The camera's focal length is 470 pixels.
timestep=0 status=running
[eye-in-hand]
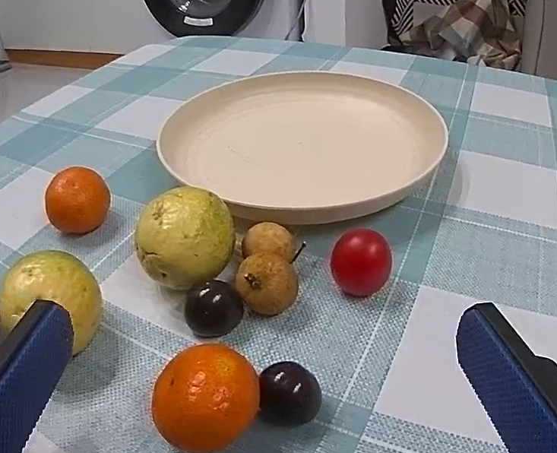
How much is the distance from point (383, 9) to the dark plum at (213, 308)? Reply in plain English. Best guess: 63.4 inches.
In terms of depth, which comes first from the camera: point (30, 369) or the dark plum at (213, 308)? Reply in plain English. Point (30, 369) is the nearer one.
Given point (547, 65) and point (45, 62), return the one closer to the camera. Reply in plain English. The nearer one is point (547, 65).
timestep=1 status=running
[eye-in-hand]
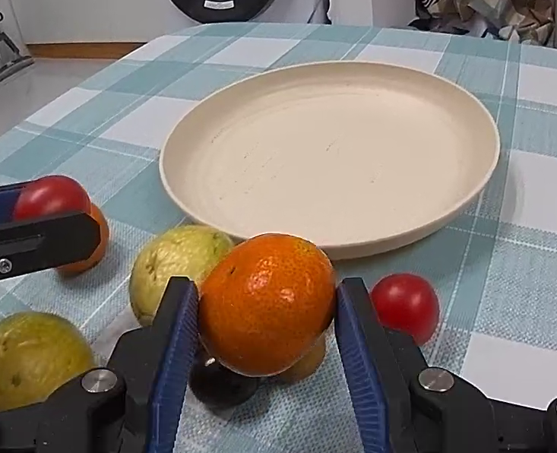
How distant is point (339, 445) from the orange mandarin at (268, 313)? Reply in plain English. Roughly 3.0 inches in a straight line.
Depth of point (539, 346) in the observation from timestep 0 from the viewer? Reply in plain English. It's 7.4 inches away.
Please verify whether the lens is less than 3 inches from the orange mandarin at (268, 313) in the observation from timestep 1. no
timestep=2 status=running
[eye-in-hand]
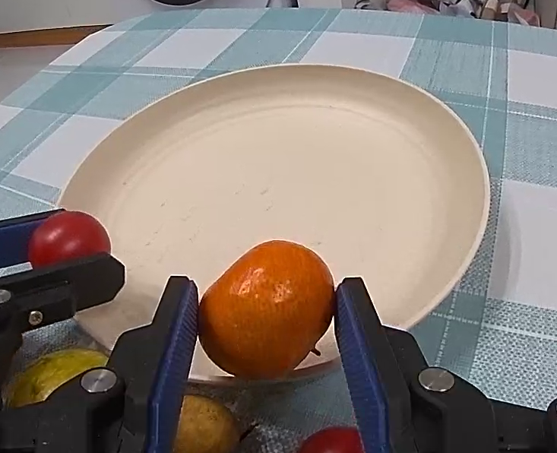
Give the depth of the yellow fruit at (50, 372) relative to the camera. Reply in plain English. 4.9 inches or so.
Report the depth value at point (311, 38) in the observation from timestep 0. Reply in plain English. Roughly 50.8 inches.
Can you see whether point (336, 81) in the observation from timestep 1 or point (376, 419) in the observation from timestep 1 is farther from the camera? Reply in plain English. It's point (336, 81) in the observation from timestep 1.
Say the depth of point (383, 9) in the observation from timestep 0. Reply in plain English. 60.1 inches, roughly.
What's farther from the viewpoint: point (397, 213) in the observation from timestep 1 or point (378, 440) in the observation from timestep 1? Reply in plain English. Point (397, 213) in the observation from timestep 1 is deeper.
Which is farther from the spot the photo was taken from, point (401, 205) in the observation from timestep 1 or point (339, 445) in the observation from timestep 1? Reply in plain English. Point (401, 205) in the observation from timestep 1, I'd say.
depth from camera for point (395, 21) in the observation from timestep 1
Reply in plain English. It's roughly 53.3 inches from the lens.
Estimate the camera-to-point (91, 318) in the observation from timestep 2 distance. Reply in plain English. Maybe 6.5 inches.
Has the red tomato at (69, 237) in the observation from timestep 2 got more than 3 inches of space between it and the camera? yes
